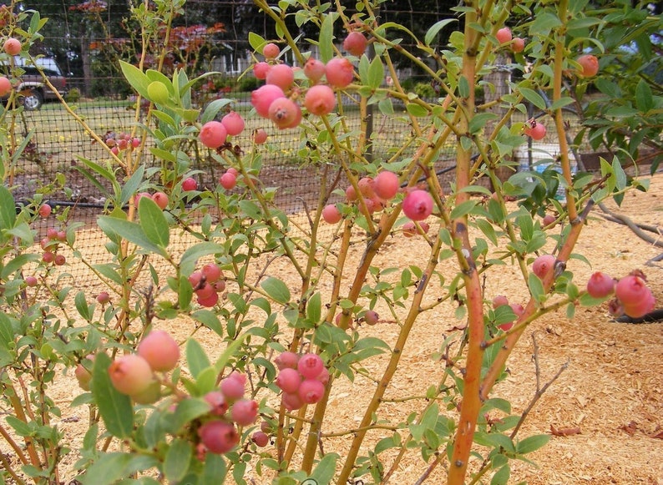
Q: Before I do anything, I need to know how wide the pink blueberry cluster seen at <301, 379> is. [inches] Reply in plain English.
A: Edge to edge, the pink blueberry cluster seen at <301, 379> spans 0.8 inches.
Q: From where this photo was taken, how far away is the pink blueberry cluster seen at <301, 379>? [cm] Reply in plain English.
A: From where the picture was taken, the pink blueberry cluster seen at <301, 379> is about 38.1 centimetres away.
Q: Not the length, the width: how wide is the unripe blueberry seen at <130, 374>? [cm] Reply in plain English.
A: Side to side, the width of the unripe blueberry seen at <130, 374> is about 1.3 centimetres.
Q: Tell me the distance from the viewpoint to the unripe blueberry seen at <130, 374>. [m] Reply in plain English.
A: Seen from the camera, the unripe blueberry seen at <130, 374> lies at a depth of 0.270 metres.
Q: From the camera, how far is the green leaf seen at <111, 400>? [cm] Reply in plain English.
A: The distance between the lens and the green leaf seen at <111, 400> is 28.5 centimetres.
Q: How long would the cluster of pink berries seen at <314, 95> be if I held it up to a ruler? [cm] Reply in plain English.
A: The overall length of the cluster of pink berries seen at <314, 95> works out to 4.6 centimetres.
